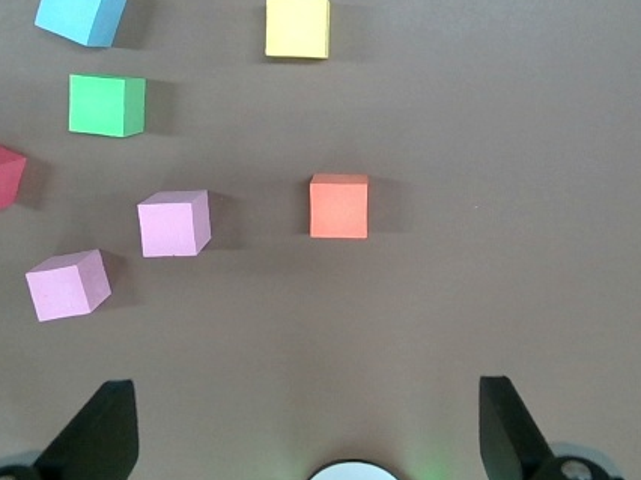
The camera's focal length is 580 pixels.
**Question:** Do you know how wide the green block at (107, 103) is? Answer in a sentence.
**Answer:** The width across the green block at (107, 103) works out to 7.5cm.

**Question:** How far back from the lens is the light blue block at (80, 9)? Answer in a sentence.
**Answer:** The picture puts the light blue block at (80, 9) at a depth of 59.4cm.

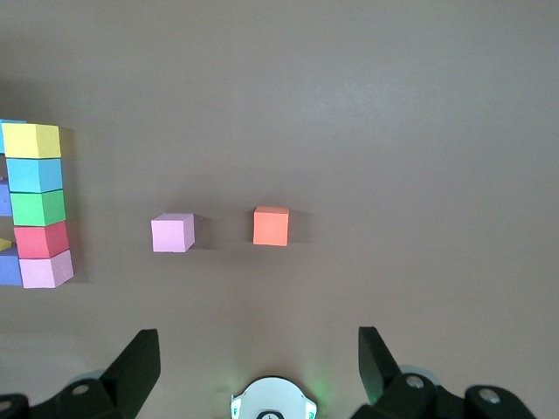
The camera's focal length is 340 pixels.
**Question:** Do you know how wide the pink block at (51, 272) is? Answer in a sentence.
**Answer:** The width across the pink block at (51, 272) works out to 5.7cm.

**Question:** How far back from the lens is the purple block at (171, 229)? Answer in a sentence.
**Answer:** The picture puts the purple block at (171, 229) at a depth of 61.2cm.

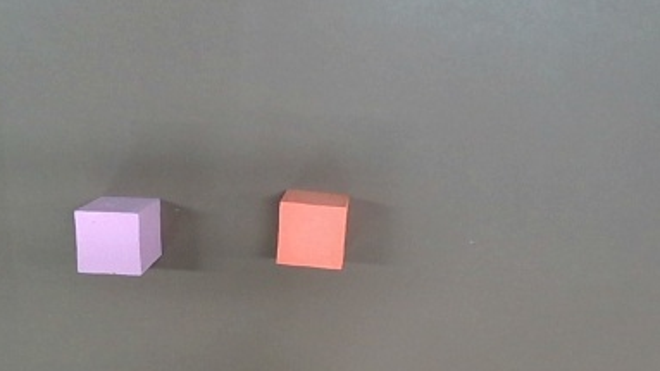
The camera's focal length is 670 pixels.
**Question:** Do you know how wide the orange cube at (314, 216) is? Answer in a sentence.
**Answer:** The width across the orange cube at (314, 216) works out to 6.0cm.

**Question:** How far back from the lens is the purple block at (118, 232)? Answer in a sentence.
**Answer:** The picture puts the purple block at (118, 232) at a depth of 60.9cm.

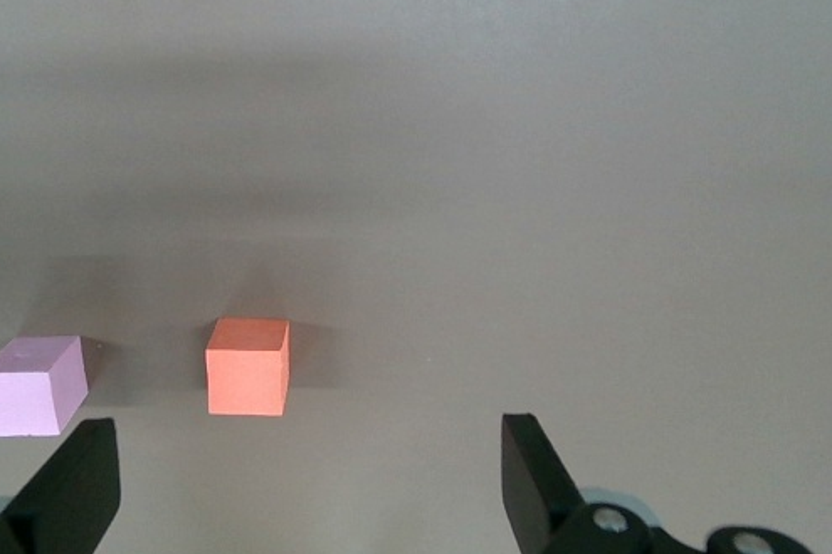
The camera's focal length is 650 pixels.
**Question:** How far back from the lens is the pink block at (34, 385)? Answer in a sentence.
**Answer:** The picture puts the pink block at (34, 385) at a depth of 52.6cm.

